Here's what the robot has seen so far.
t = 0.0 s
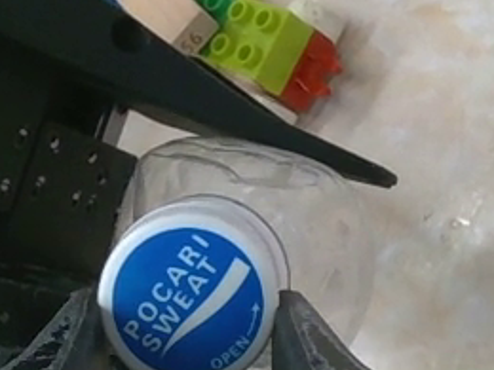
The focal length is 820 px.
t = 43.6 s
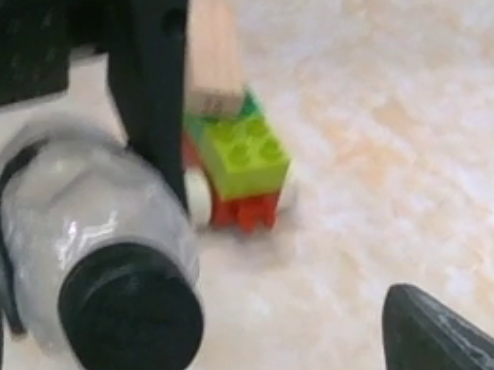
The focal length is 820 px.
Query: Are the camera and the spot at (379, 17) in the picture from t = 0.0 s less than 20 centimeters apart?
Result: No.
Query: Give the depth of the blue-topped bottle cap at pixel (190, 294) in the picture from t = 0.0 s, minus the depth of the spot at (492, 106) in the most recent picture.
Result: -39.4 centimeters.
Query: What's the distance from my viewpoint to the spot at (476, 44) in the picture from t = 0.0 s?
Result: 33.6 centimeters.
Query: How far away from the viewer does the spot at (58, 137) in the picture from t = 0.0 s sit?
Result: 21.6 centimeters.
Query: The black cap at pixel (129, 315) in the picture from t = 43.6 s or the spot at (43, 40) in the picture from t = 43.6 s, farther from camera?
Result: The spot at (43, 40) in the picture from t = 43.6 s.
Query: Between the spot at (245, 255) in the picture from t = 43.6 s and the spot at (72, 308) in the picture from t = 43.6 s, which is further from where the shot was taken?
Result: The spot at (245, 255) in the picture from t = 43.6 s.
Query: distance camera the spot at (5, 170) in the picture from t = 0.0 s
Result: 20.2 centimeters.
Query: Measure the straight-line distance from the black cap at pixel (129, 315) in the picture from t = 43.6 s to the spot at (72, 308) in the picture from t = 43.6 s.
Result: 1.3 centimeters.
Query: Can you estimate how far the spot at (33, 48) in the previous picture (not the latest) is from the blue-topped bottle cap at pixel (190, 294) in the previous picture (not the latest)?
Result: 7.8 centimeters.
